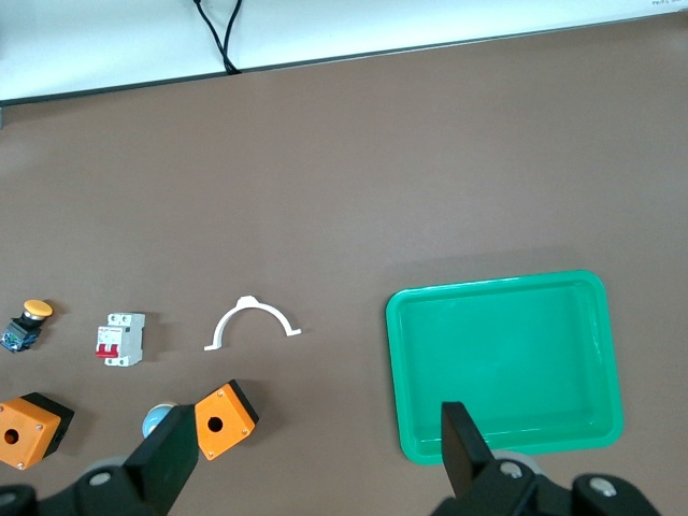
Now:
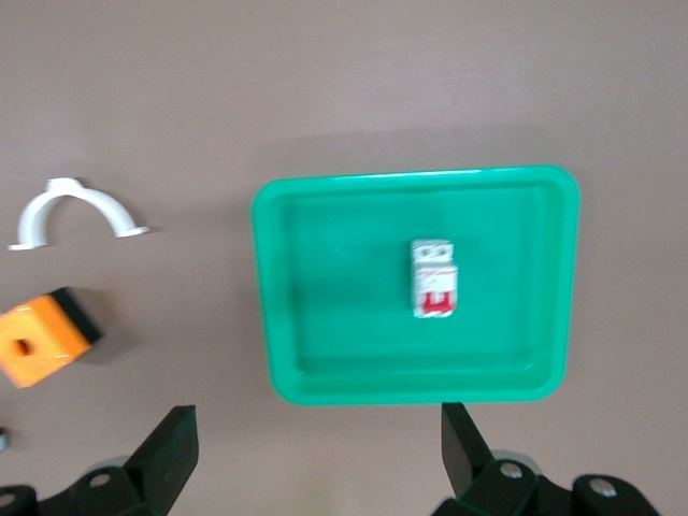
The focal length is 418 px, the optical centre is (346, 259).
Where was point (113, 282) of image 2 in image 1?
[272, 373]
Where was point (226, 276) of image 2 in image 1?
[360, 363]
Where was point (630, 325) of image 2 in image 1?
[662, 381]
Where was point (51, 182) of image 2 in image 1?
[239, 299]
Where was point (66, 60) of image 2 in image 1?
[257, 220]
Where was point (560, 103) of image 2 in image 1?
[579, 232]
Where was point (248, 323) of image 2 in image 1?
[376, 400]
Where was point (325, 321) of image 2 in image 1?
[435, 395]
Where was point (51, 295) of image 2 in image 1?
[229, 383]
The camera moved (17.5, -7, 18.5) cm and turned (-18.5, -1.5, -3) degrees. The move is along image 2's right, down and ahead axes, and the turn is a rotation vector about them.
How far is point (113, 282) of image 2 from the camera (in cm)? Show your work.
In image 1: (272, 373)
Lens distortion: small
Without the rotation = (272, 373) rotated by (18.5, 1.5, 3) degrees = (283, 232)
Parallax in x = 283 - 113 = 170 px
Pixels from centre = 283 - 346 = -63 px
Depth = (focal length * move right - pixels from centre * move ahead) / parallax = (418 * 17.5 - (-63) * 18.5) / 170 = (7315 - (-1165.5)) / 170 = 8480.5 / 170 = 49.9 cm
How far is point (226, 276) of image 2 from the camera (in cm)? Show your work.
In image 1: (360, 363)
Lens distortion: small
Without the rotation = (360, 363) rotated by (18.5, 1.5, 3) degrees = (369, 227)
Parallax in x = 369 - 226 = 143 px
Pixels from centre = 369 - 346 = 23 px
Depth = (focal length * move right - pixels from centre * move ahead) / parallax = (418 * 17.5 - 23 * 18.5) / 143 = (7315 - 425.5) / 143 = 6889.5 / 143 = 48.2 cm
